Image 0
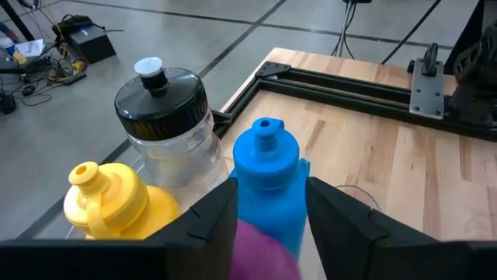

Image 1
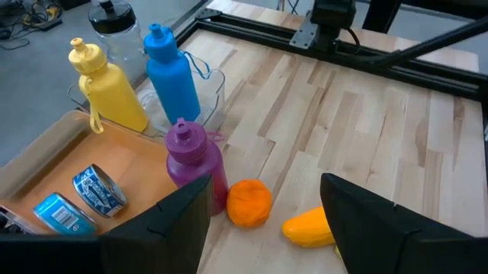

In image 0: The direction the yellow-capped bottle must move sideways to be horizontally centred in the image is right.
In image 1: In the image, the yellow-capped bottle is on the left.
